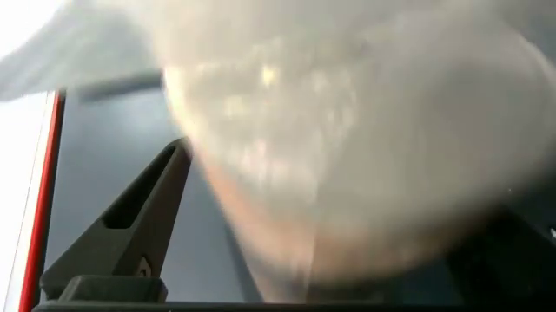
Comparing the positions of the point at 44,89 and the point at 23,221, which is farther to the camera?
the point at 44,89

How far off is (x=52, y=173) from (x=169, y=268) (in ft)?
0.526

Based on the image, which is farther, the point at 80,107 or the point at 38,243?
the point at 80,107

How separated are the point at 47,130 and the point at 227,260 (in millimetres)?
252

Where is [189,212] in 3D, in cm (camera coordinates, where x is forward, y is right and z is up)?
(24.1, -7.5, -4.8)

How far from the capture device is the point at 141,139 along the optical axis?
294mm

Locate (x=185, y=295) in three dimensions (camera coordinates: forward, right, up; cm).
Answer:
(20.0, -6.6, -9.8)

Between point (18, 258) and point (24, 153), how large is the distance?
122 millimetres

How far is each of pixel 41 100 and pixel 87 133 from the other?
4.08 inches

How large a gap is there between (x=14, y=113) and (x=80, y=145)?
122 mm

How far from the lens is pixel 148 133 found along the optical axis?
0.299 metres

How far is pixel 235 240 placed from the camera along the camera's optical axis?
22.4 cm

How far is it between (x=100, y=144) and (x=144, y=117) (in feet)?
0.171

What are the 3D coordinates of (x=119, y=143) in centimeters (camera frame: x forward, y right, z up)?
(29.0, -16.2, 1.3)

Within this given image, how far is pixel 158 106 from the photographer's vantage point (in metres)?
0.327

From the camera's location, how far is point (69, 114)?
31.5 centimetres

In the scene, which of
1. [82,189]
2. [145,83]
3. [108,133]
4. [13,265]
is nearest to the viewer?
[13,265]

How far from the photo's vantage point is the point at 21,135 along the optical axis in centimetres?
30.8

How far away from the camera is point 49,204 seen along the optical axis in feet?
0.820

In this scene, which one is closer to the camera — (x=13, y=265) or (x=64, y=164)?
(x=13, y=265)

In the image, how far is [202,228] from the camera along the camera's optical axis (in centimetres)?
23.3

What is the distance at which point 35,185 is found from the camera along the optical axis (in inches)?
10.45

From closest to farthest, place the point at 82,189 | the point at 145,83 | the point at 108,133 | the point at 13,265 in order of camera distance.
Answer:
the point at 13,265 < the point at 82,189 < the point at 108,133 < the point at 145,83
